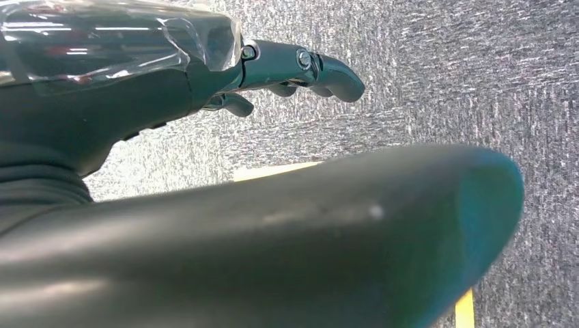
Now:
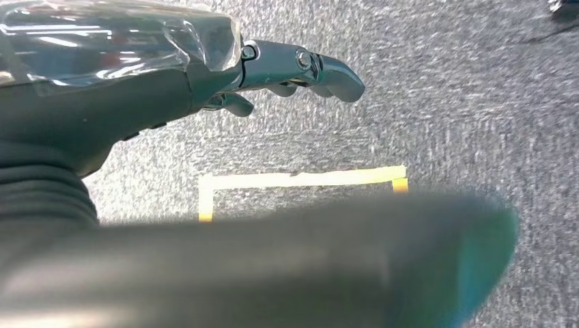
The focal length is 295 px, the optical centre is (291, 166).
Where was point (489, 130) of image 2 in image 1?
[548, 98]
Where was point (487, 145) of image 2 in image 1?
[547, 115]
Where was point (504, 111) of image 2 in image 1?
[567, 74]
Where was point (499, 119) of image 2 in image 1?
[560, 84]
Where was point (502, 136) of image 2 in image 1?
[566, 103]
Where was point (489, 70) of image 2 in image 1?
[546, 28]
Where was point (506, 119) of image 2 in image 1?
[570, 83]
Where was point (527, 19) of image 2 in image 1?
out of view
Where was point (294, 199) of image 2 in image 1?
hidden
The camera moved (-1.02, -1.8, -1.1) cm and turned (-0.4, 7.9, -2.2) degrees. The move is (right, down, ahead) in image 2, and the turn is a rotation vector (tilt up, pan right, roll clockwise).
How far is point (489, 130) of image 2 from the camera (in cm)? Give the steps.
Match in image 1: (548, 98)
Lens distortion: small
Without the rotation = (548, 98) rotated by (0.4, -7.9, 2.2) degrees = (486, 111)
Shift in y = 111 - 130 = -19 px
Pixels from centre = 111 - 166 = -55 px
Depth = (focal length * move down - pixels from centre * move ahead) / shift = (295 * (-1.8) - (-55) * (-1.1)) / (-19) = (-531 - 60.5) / (-19) = -591.5 / (-19) = 31.1 cm
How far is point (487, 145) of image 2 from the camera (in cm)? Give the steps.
Match in image 1: (547, 115)
Lens distortion: small
Without the rotation = (547, 115) rotated by (0.4, -7.9, 2.2) degrees = (485, 126)
Shift in y = 126 - 145 = -19 px
Pixels from centre = 126 - 166 = -40 px
Depth = (focal length * move down - pixels from centre * move ahead) / shift = (295 * (-1.8) - (-40) * (-1.1)) / (-19) = (-531 - 44) / (-19) = -575 / (-19) = 30.3 cm
